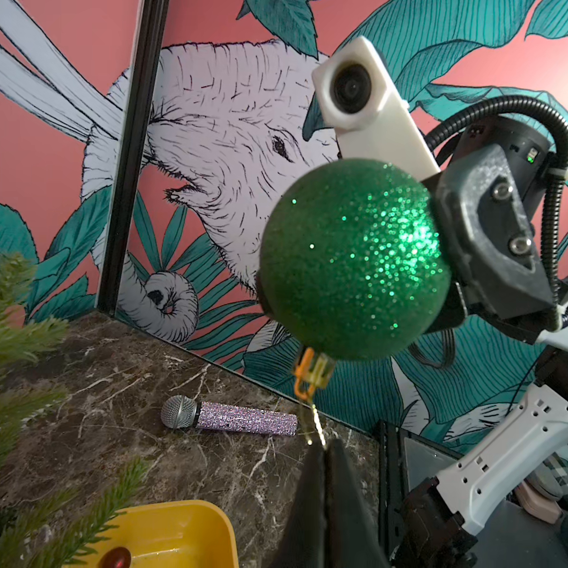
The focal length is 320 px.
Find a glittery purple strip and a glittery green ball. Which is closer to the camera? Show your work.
Glittery purple strip: at (218, 417), depth ~ 56.0 cm
Glittery green ball: at (354, 275), depth ~ 7.6 cm
Compare the depths: 7.6 < 56.0
Answer: glittery green ball
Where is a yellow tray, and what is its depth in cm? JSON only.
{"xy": [178, 533], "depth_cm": 39.2}
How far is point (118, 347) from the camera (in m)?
0.67
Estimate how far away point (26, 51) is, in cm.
47.7
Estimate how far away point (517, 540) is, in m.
0.59
